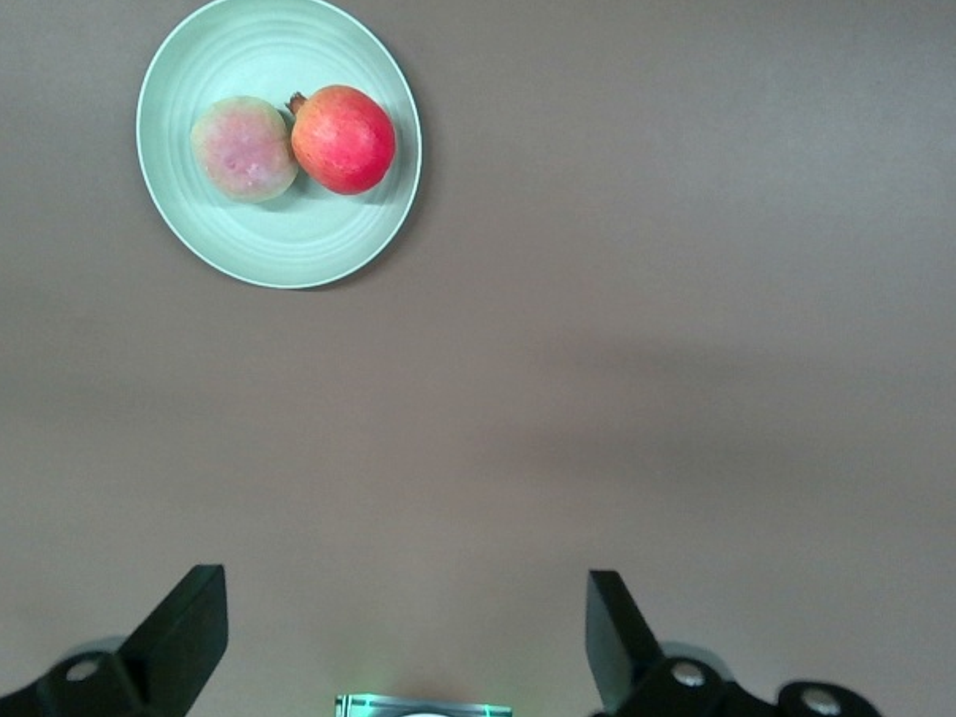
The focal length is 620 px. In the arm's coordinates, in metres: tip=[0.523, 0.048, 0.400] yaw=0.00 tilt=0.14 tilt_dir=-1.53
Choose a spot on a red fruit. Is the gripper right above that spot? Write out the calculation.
Red fruit: pixel (344, 134)
Where the gripper would land: (432, 312)
Error right in the picture ~ -0.060 m
Error up in the picture ~ 0.145 m
Picture right, in the arm's axes = (cos(yaw), sin(yaw)) = (cos(0.00), sin(0.00)) = (1.000, 0.000)
Picture up, in the arm's axes = (-sin(yaw), cos(yaw)) = (0.000, 1.000)
Move = error right * picture right + error up * picture up = -0.060 * (1.000, 0.000) + 0.145 * (0.000, 1.000) = (-0.060, 0.145) m
Goal = tip + move = (0.523, 0.048) + (-0.060, 0.145) = (0.463, 0.193) m
Length of the move = sqrt((-0.060)**2 + 0.145**2) = 0.157 m
Lined up (within 0.02 m)? 0.157 >= 0.02, so no
